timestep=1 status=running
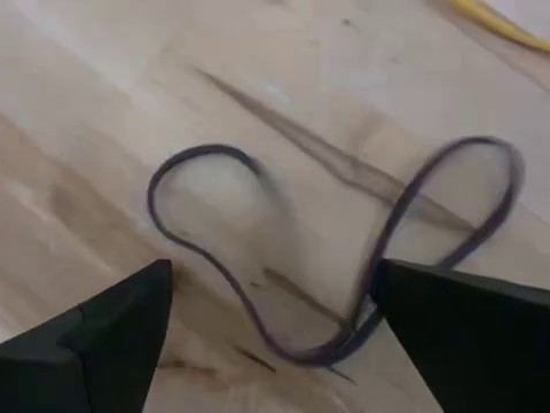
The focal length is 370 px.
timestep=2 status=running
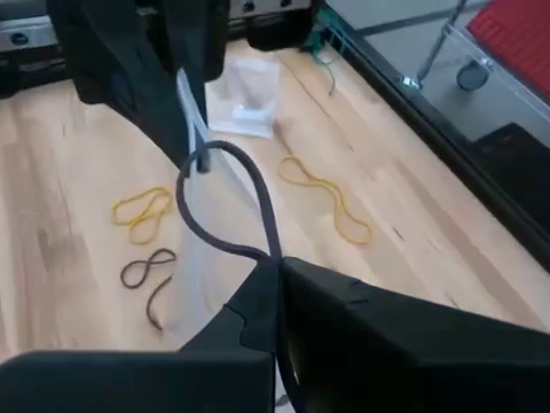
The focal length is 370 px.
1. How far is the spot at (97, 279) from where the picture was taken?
Depth: 0.356 m.
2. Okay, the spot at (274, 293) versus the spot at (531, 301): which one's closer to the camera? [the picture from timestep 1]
The spot at (531, 301), I think.
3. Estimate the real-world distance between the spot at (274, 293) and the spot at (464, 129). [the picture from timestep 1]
Around 0.070 m, point to point.
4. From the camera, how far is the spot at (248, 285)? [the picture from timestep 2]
The depth is 0.085 m.
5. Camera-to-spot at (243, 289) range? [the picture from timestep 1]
0.102 m.
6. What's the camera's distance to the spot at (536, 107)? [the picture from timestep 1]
The spot at (536, 107) sits about 0.110 m away.
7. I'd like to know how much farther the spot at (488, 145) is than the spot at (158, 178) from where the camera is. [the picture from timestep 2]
Approximately 0.335 m.
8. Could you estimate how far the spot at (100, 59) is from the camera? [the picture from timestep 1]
0.104 m.
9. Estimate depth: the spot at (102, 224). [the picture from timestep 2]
The depth is 0.389 m.
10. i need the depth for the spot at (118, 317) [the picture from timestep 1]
That's 0.070 m.
